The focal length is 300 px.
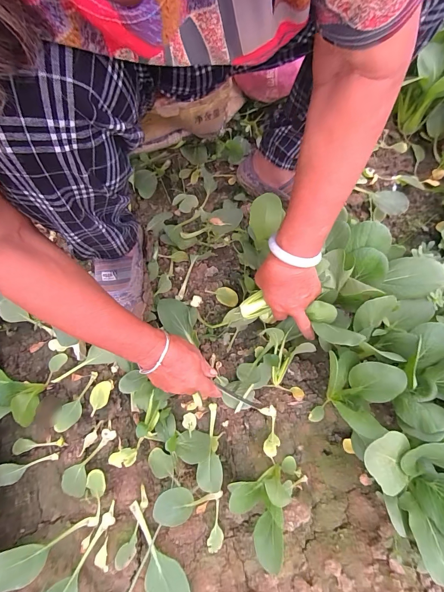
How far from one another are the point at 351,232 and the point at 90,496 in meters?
0.56

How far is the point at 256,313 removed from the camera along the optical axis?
484 millimetres

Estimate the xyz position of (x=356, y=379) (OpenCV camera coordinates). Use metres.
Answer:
(0.197, 0.122, 0.442)

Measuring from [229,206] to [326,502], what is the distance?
21.98 inches

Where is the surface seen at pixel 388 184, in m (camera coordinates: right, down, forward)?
(0.382, -0.255, 0.693)

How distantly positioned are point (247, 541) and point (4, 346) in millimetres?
510

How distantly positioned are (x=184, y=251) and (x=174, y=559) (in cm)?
49.1

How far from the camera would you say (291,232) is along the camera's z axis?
0.37 meters

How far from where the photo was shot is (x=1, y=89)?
0.18 meters

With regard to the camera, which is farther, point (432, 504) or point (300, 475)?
point (300, 475)

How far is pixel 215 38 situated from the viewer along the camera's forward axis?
0.24 metres

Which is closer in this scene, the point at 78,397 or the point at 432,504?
the point at 432,504

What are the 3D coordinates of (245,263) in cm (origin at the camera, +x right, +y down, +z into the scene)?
(4.7, -6.4, 59.4)

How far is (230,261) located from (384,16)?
0.41m

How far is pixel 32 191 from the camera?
0.855 feet

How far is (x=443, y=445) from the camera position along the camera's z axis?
0.36 meters

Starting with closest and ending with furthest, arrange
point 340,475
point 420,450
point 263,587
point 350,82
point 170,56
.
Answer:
point 170,56 < point 350,82 < point 420,450 < point 263,587 < point 340,475

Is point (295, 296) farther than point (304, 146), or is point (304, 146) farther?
point (295, 296)

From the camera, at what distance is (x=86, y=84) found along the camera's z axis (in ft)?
0.68

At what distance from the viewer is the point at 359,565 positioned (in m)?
0.45

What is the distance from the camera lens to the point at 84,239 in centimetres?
36.4

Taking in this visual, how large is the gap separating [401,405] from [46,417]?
54.6 cm

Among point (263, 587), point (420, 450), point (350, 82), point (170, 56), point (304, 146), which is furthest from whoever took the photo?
point (263, 587)
